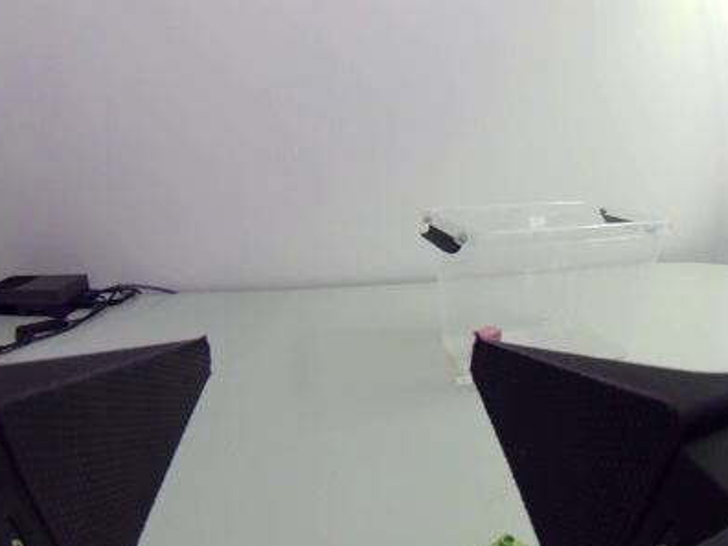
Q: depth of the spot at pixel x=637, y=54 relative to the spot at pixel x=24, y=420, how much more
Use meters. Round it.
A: About 0.68 m further away.
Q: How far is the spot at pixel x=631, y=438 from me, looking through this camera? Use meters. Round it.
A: Around 0.05 m.
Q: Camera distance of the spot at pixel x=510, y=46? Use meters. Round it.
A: Roughly 0.71 m from the viewpoint.
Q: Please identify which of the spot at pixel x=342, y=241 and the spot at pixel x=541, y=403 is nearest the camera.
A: The spot at pixel x=541, y=403 is nearer the lens.
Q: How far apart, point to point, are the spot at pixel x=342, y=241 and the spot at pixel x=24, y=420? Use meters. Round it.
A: Best guess: 0.76 m.
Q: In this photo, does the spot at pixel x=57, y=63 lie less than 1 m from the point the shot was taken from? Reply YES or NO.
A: YES
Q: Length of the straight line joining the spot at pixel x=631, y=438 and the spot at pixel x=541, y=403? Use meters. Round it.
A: Best guess: 0.03 m.
